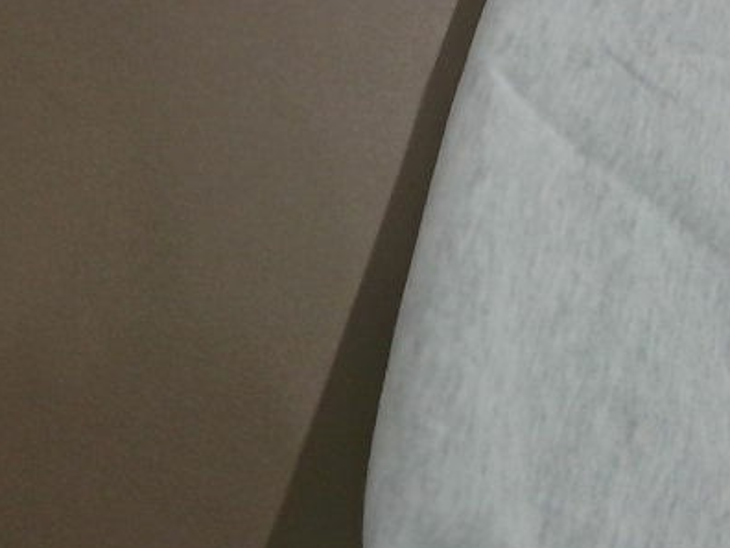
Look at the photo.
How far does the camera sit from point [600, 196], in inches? 8.0 in
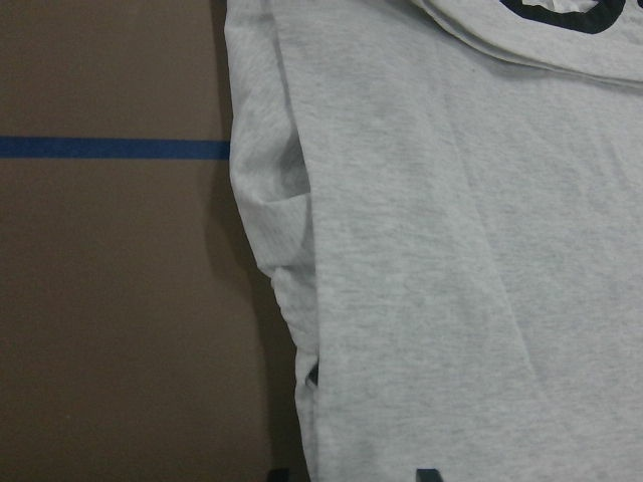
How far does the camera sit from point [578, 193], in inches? 10.7 in
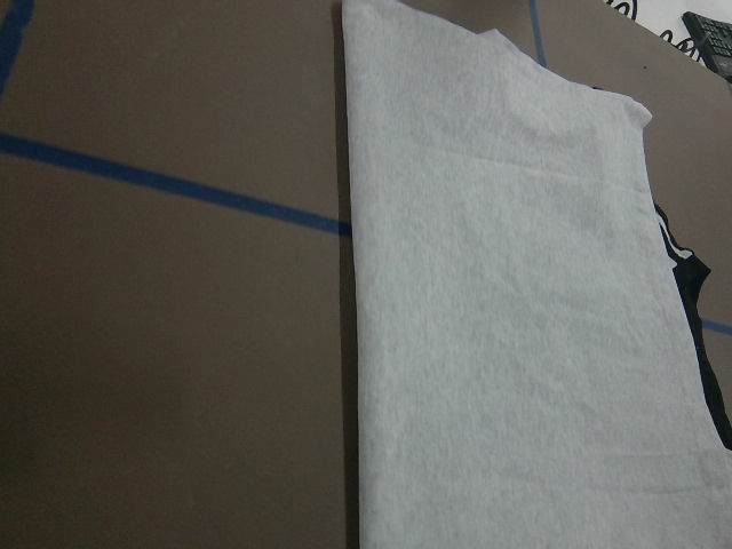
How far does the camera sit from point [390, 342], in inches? 11.9 in
